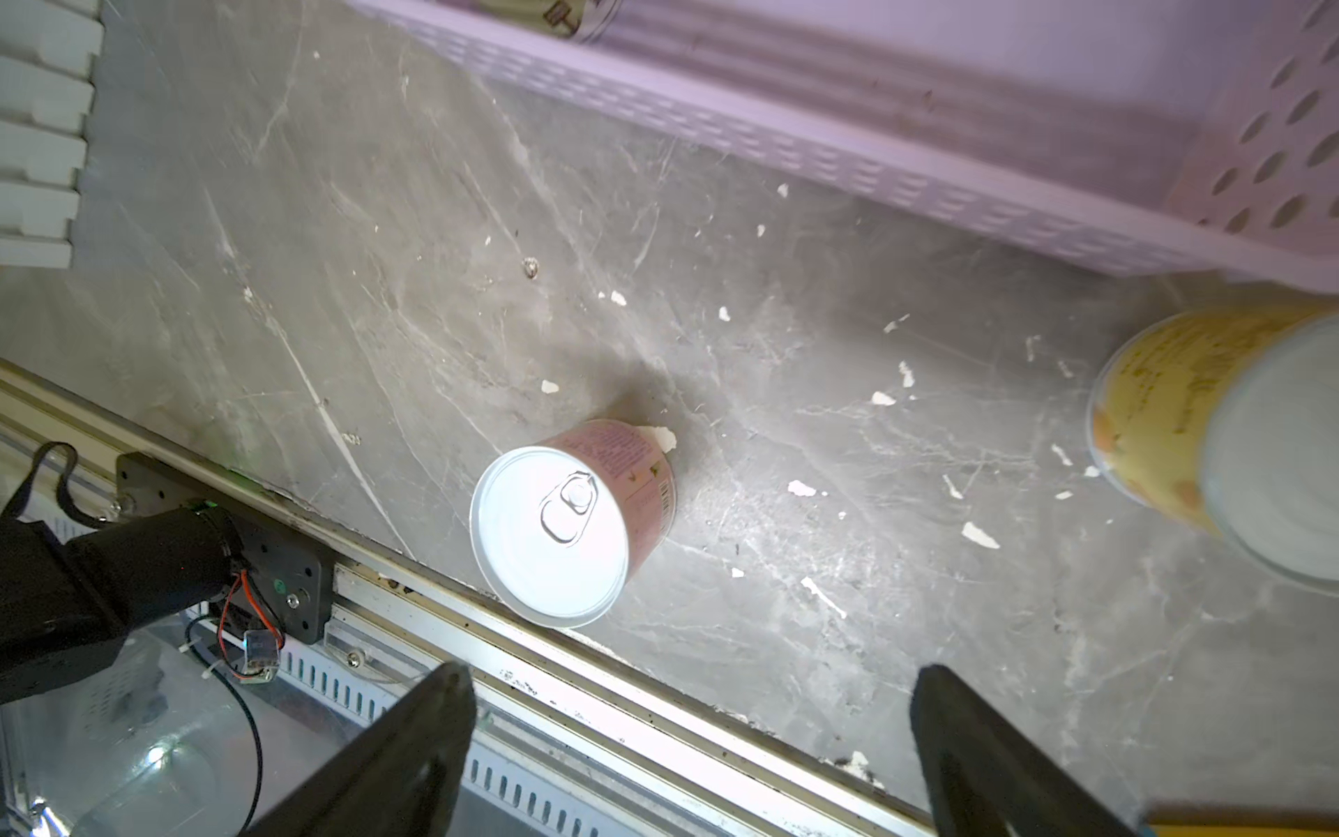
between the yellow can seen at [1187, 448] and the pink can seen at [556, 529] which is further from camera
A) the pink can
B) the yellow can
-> A
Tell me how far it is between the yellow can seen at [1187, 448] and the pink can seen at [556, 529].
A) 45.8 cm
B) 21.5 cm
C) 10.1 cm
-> B
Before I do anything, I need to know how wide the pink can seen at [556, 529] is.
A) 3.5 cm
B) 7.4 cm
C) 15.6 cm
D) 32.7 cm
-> B
